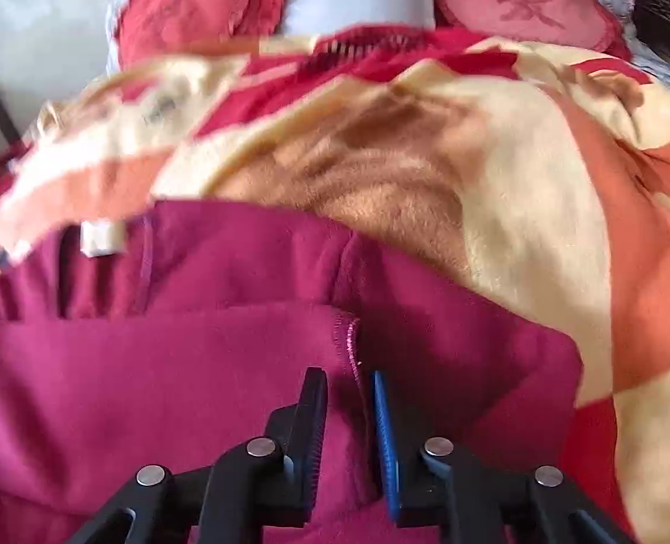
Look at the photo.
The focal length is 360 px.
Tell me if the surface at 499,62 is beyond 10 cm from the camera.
Yes
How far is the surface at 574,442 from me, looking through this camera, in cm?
11.2 cm
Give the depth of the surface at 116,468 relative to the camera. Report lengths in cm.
13.4 cm
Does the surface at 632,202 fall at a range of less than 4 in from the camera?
No
